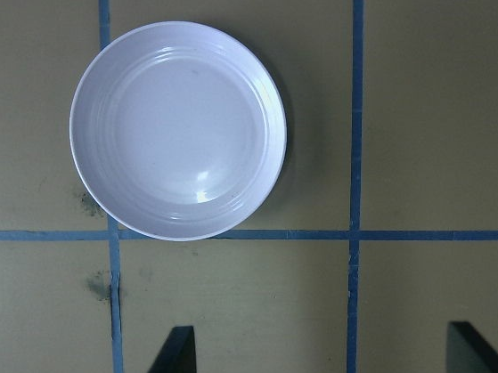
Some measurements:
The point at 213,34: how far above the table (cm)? 2
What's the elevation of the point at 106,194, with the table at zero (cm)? 2
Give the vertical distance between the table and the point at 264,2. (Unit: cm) 0
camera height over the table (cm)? 41
